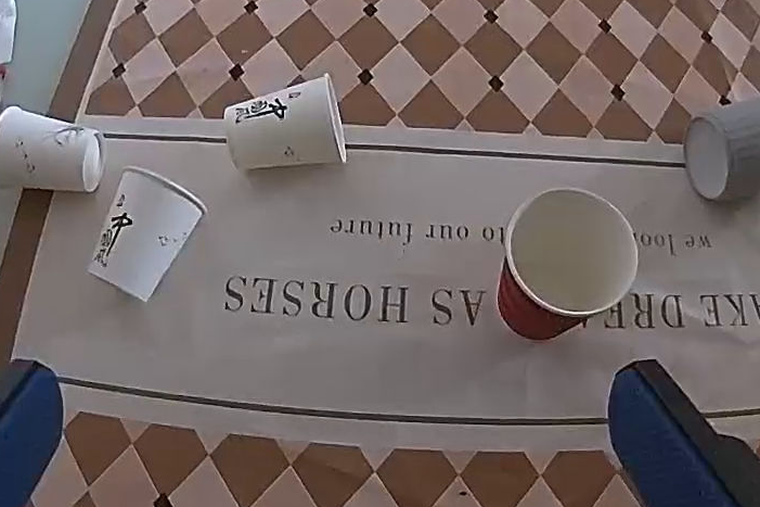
> Splitting the image down the middle and listing items per half, on which half's list, left or right, does the red paper cup at [570, 264] not appear?
left
> Which direction, as seen by the camera, would carry the white paper cup at [293, 126] toward the red paper cup at [570, 264] rather than away from it: left or right?
right
> Which vertical rule-of-thirds line is the grey ribbed cup at [750, 146] nearer to: right or left?
right
> To set a cup at the far right of the pair in the image, next to which object should it go, the white paper cup at [293, 126] or the grey ribbed cup at [750, 146]?
the grey ribbed cup
> If y grows downward from the top of the photo, does the white paper cup at [293, 126] have a smaller y than the red paper cup at [570, 264]?
yes
